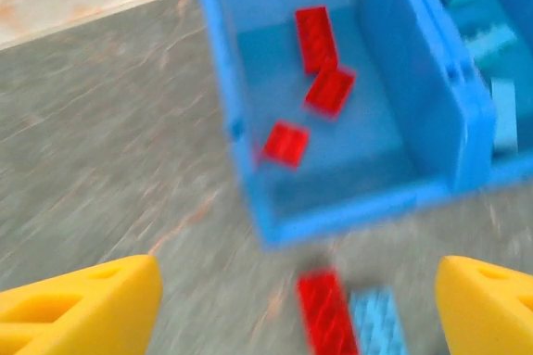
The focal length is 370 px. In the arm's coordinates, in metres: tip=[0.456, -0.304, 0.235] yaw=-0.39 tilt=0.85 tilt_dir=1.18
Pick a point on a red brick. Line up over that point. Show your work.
Red brick: at (326, 313)
Where the gripper would land: (300, 285)
Gap right in the picture ≈ 0.019 m
Gap up in the picture ≈ -0.020 m
Picture right, in the arm's axes = (cos(yaw), sin(yaw)) = (cos(-0.39), sin(-0.39)) = (0.925, -0.380)
Picture up, in the arm's axes = (-sin(yaw), cos(yaw)) = (0.380, 0.925)
Move = gap right × picture right + gap up × picture up = 0.019 × (0.925, -0.380) + (-0.020) × (0.380, 0.925) = (0.010, -0.026) m
Target = tip + move = (0.456, -0.304) + (0.010, -0.026) = (0.466, -0.330) m
Length of the move = √(0.010² + (-0.026)²) = 0.028 m
Lined up before the move (within 0.02 m)? 0.028 ≥ 0.02, so no
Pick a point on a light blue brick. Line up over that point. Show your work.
Light blue brick: at (378, 329)
Where the gripper would land: (300, 285)
Gap right in the picture ≈ 0.056 m
Gap up in the picture ≈ -0.031 m
Picture right, in the arm's axes = (cos(yaw), sin(yaw)) = (cos(-0.39), sin(-0.39)) = (0.925, -0.380)
Picture up, in the arm's axes = (-sin(yaw), cos(yaw)) = (0.380, 0.925)
Move = gap right × picture right + gap up × picture up = 0.056 × (0.925, -0.380) + (-0.031) × (0.380, 0.925) = (0.040, -0.050) m
Target = tip + move = (0.456, -0.304) + (0.040, -0.050) = (0.496, -0.354) m
Length of the move = √(0.040² + (-0.050)²) = 0.064 m
Lined up before the move (within 0.02 m)? 0.064 ≥ 0.02, so no
